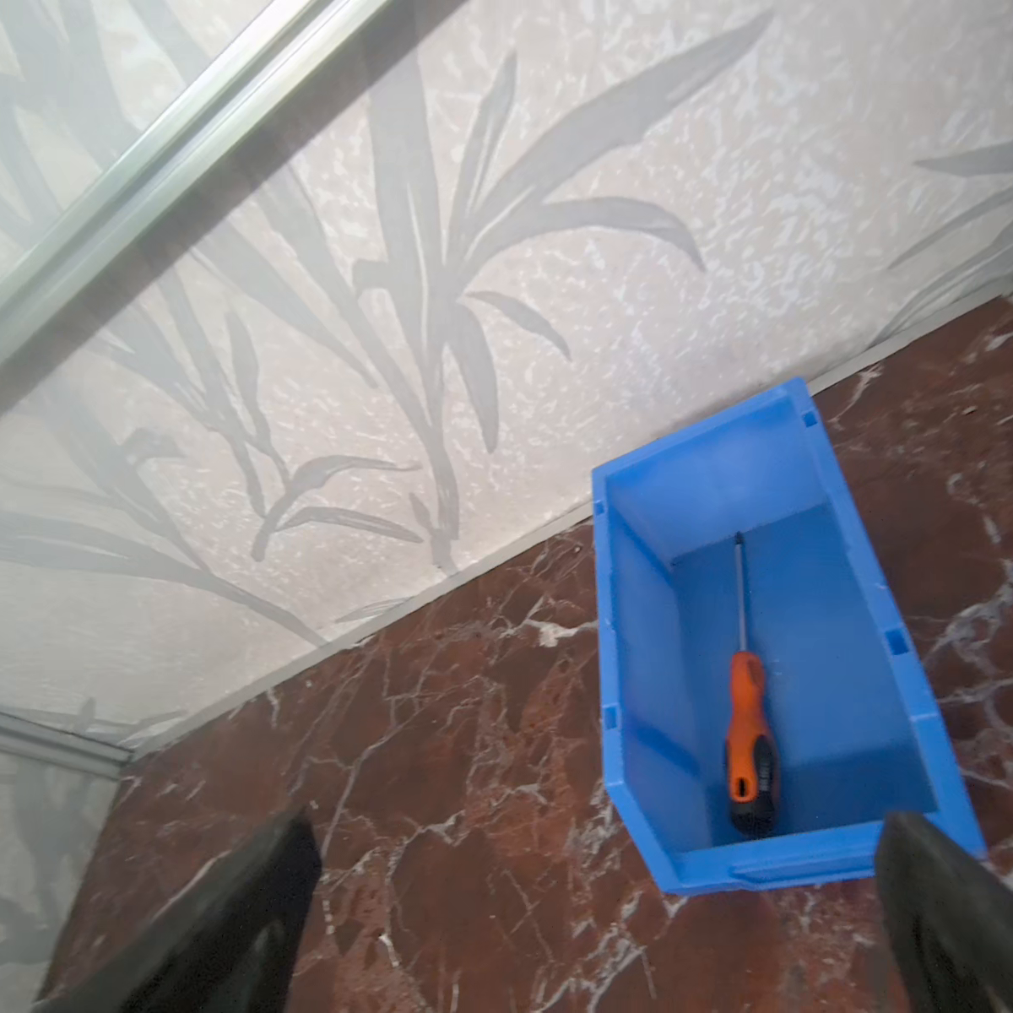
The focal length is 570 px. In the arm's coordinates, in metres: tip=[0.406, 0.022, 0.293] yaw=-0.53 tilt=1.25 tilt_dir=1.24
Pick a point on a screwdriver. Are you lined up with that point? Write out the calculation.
Screwdriver: at (748, 747)
Where the gripper would land if lowered vertically: (881, 969)
Error right in the image ≈ -0.036 m
Error up in the image ≈ 0.097 m
Image right, in the arm's axes = (cos(yaw), sin(yaw)) = (cos(-0.53), sin(-0.53)) = (0.863, -0.506)
Image up, in the arm's axes = (-sin(yaw), cos(yaw)) = (0.506, 0.863)
Move = error right * image right + error up * image up = -0.036 * (0.863, -0.506) + 0.097 * (0.506, 0.863) = (0.018, 0.102) m
Goal = tip + move = (0.406, 0.022) + (0.018, 0.102) = (0.424, 0.124) m
Distance to move = sqrt(0.018^2 + 0.102^2) = 0.104 m
Lined up (within 0.02 m)? 0.104 >= 0.02, so no
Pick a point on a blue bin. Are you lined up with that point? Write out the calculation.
Blue bin: at (748, 473)
Where the gripper would land if lowered vertically: (881, 969)
Error right in the image ≈ 0.008 m (as if seen from straight overhead; perspective puts the point's pixel left of the landing spot)
Error up in the image ≈ 0.256 m
Image right, in the arm's axes = (cos(yaw), sin(yaw)) = (cos(-0.53), sin(-0.53)) = (0.863, -0.506)
Image up, in the arm's axes = (-sin(yaw), cos(yaw)) = (0.506, 0.863)
Move = error right * image right + error up * image up = 0.008 * (0.863, -0.506) + 0.256 * (0.506, 0.863) = (0.136, 0.217) m
Goal = tip + move = (0.406, 0.022) + (0.136, 0.217) = (0.542, 0.239) m
Distance to move = sqrt(0.136^2 + 0.217^2) = 0.256 m
Lined up (within 0.02 m)? 0.256 >= 0.02, so no
